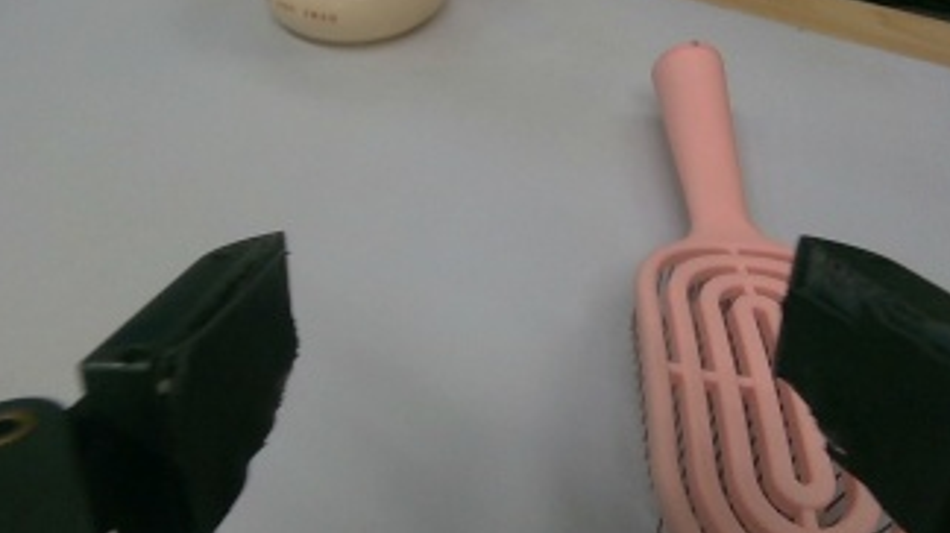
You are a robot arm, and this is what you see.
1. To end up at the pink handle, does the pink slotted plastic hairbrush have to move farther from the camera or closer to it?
farther
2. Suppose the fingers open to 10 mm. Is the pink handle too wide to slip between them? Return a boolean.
True
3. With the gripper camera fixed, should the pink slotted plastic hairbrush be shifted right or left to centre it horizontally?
left
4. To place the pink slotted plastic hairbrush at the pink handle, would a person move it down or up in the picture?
up
